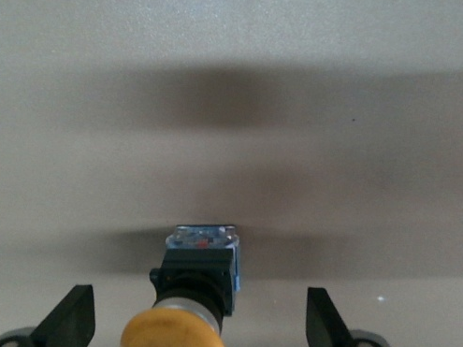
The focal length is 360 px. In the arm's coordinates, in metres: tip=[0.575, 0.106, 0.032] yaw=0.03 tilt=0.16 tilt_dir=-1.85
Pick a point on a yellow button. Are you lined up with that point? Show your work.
Yellow button: at (173, 346)
Where the gripper would land: (203, 296)
Error right in the picture ≈ -0.006 m
Error up in the picture ≈ 0.011 m (measured in the arm's xy plane; from this camera angle, the point appears below the landing spot)
Picture right, in the arm's axes = (cos(yaw), sin(yaw)) = (cos(0.03), sin(0.03)) = (1.000, 0.030)
Picture up, in the arm's axes = (-sin(yaw), cos(yaw)) = (-0.030, 1.000)
Move = error right · picture right + error up · picture up = -0.006 · (1.000, 0.030) + 0.011 · (-0.030, 1.000) = (-0.006, 0.011) m
Target = tip + move = (0.575, 0.106) + (-0.006, 0.011) = (0.569, 0.117) m
Distance to move = √((-0.006)² + 0.011²) = 0.013 m
Lined up (within 0.02 m)? 0.013 < 0.02, so yes
